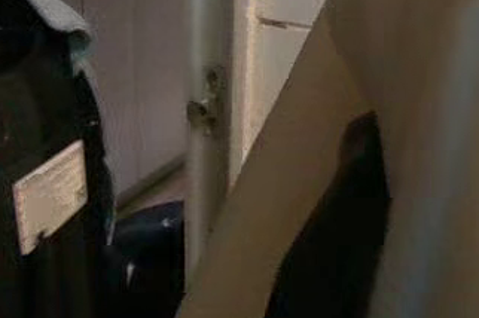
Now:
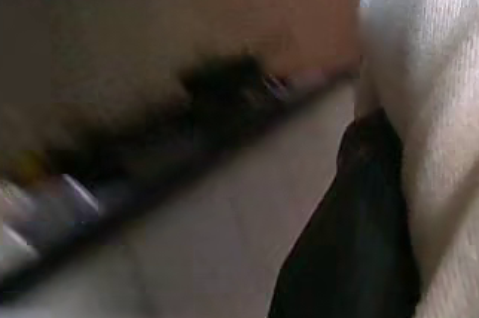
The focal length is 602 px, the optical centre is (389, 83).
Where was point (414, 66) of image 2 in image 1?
moved
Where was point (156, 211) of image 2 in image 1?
out of view
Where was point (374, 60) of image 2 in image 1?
on the gripper
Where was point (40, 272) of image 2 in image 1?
out of view
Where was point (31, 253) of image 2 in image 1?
out of view
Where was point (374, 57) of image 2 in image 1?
on the gripper
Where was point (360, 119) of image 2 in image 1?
on the gripper
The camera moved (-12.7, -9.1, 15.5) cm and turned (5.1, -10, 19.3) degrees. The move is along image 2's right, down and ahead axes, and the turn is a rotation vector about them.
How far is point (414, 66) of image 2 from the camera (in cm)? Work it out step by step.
Same point in image 1: it moved, so can't triangulate
Depth ~ 7.3 cm
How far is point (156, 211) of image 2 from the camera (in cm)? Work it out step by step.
Same point in image 1: out of view, so can't triangulate
Depth ~ 95.7 cm
